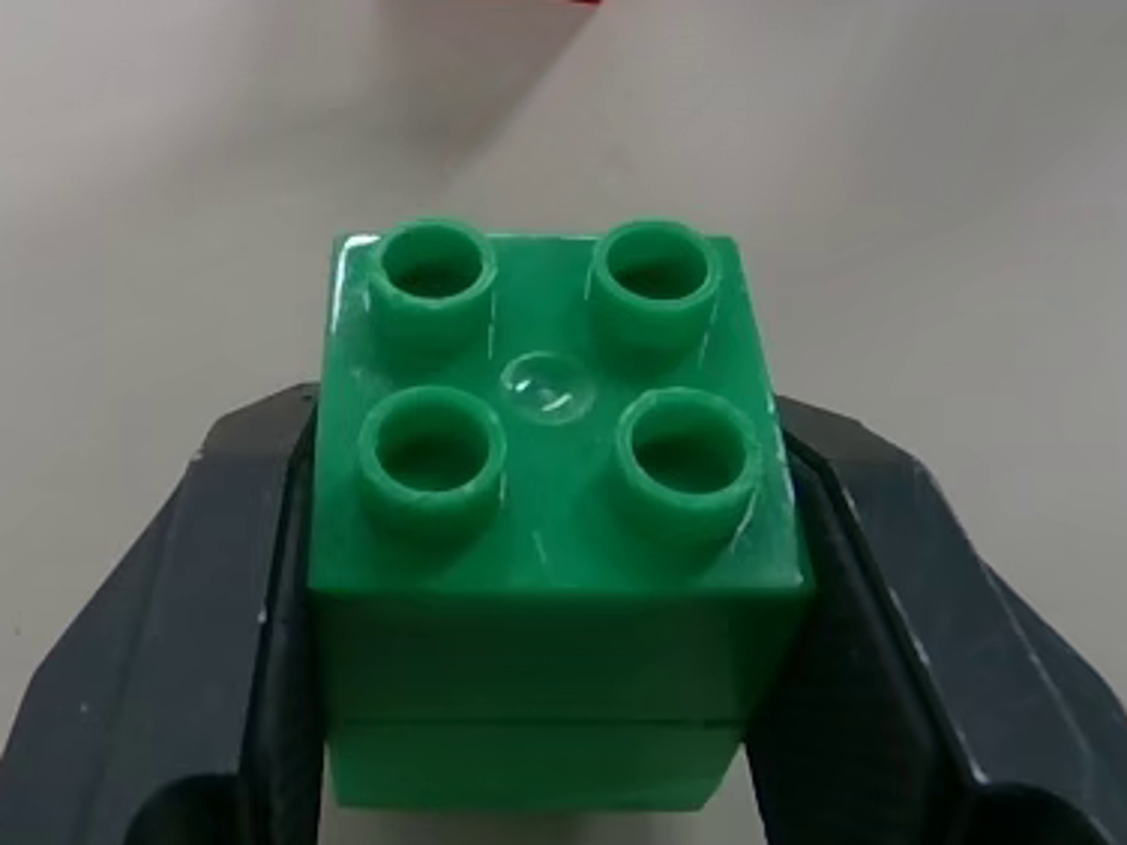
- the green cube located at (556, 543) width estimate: 2.9 centimetres
